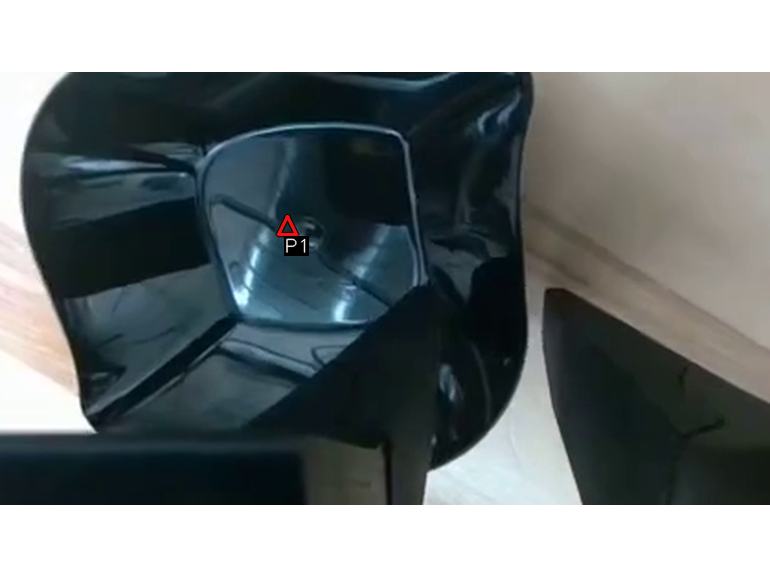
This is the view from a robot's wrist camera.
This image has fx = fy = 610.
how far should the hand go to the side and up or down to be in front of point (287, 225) Left: 1.5 in, up: 0.6 in
